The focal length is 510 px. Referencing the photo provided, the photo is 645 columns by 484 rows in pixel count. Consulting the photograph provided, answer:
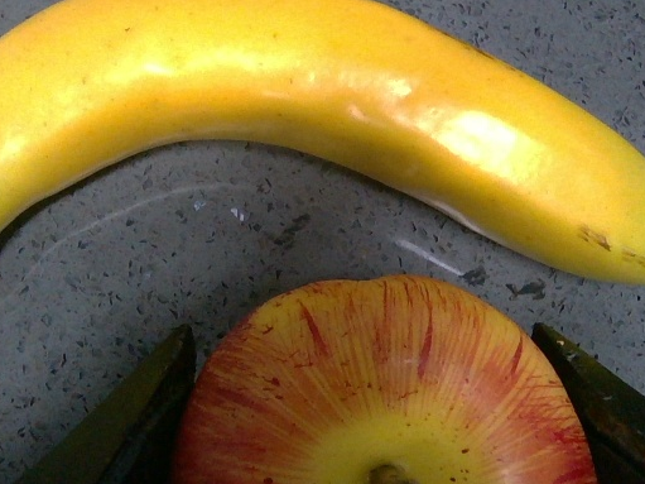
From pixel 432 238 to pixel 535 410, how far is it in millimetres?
73

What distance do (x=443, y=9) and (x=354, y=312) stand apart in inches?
4.98

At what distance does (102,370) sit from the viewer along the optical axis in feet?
0.412

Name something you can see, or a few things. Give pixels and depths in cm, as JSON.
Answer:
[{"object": "apple", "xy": [384, 412], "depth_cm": 7.0}]

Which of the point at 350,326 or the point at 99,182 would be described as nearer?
the point at 350,326

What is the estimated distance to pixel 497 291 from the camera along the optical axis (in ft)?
0.462

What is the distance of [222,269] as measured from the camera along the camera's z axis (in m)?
0.134

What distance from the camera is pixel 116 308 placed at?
129 mm

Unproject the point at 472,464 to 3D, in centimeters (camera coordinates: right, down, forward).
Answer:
(2.0, 3.0, 7.0)

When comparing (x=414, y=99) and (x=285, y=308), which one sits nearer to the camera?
(x=285, y=308)

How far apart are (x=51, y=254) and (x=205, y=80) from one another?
0.064 meters

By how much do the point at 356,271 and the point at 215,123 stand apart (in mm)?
54

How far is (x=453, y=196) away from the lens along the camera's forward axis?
0.396 feet

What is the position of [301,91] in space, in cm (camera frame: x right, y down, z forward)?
(-0.5, -3.3, 11.1)

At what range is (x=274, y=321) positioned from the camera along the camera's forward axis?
0.244 ft

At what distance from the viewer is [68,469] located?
0.062m

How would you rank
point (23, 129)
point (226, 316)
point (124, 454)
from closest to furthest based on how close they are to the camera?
1. point (124, 454)
2. point (23, 129)
3. point (226, 316)

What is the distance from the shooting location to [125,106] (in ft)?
0.365
